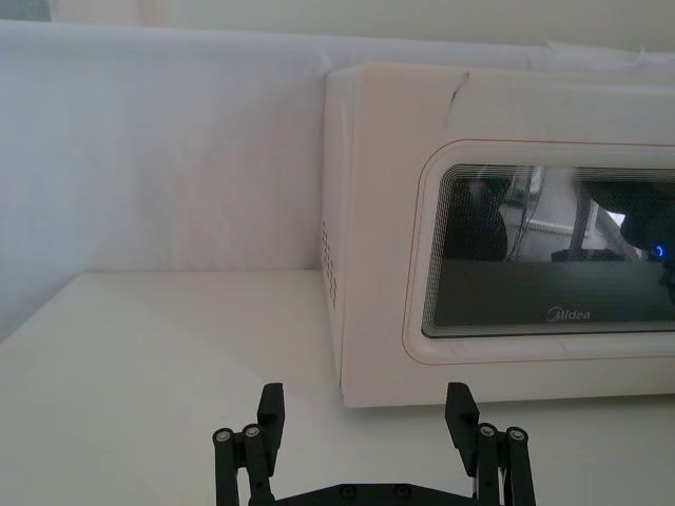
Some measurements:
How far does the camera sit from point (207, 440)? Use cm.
31.2 centimeters.
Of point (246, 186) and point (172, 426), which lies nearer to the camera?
Point (172, 426).
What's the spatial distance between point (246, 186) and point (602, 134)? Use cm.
39.4 centimeters.
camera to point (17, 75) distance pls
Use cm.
45.2 centimeters.
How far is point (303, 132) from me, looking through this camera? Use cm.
51.2 centimeters.
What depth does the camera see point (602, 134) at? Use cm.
25.2 centimeters.
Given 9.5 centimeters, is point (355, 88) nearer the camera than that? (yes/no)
No.
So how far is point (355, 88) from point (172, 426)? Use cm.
28.0 centimeters.
